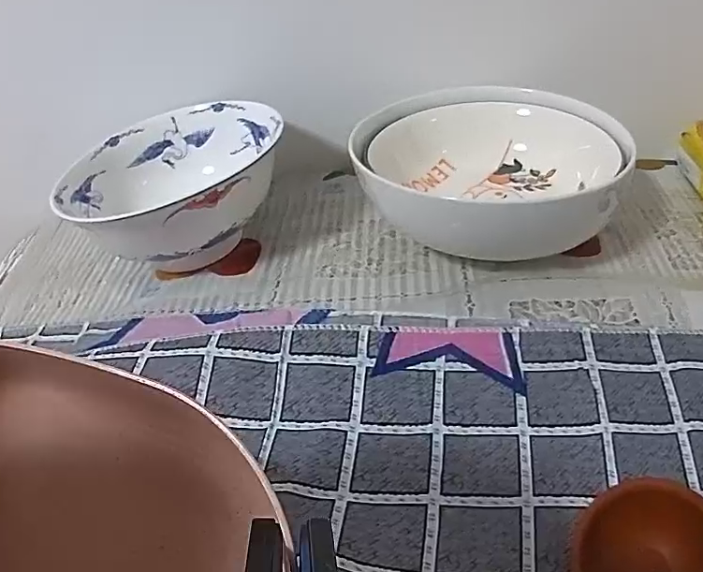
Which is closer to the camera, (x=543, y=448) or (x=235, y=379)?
(x=543, y=448)

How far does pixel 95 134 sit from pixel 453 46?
32.9 cm

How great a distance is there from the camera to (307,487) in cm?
25.5

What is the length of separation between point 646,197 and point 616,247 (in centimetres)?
8.6

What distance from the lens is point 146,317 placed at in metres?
0.37

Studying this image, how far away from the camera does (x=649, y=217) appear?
0.40 m

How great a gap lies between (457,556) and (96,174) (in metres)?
0.40

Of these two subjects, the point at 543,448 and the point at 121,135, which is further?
the point at 121,135

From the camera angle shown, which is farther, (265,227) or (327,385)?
(265,227)

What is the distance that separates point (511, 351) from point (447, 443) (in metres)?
0.07

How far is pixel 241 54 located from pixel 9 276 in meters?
0.29

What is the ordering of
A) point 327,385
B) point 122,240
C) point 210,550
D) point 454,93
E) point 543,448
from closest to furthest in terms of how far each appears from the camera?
point 210,550, point 543,448, point 327,385, point 122,240, point 454,93

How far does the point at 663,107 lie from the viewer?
0.45m

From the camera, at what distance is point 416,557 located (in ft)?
0.73

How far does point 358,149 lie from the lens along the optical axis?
397 millimetres

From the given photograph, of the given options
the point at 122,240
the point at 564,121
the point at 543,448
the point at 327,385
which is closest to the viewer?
the point at 543,448

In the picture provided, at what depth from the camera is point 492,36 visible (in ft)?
1.43

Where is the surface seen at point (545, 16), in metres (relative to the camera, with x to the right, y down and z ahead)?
(0.161, -0.226, 0.421)

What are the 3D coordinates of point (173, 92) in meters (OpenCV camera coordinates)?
(-0.151, -0.176, 0.475)

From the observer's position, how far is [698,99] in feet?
1.44

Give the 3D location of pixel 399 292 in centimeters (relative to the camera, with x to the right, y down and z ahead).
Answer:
(3.0, 0.4, 36.3)

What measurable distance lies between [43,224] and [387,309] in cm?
39.7

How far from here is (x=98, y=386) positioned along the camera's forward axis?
140 millimetres
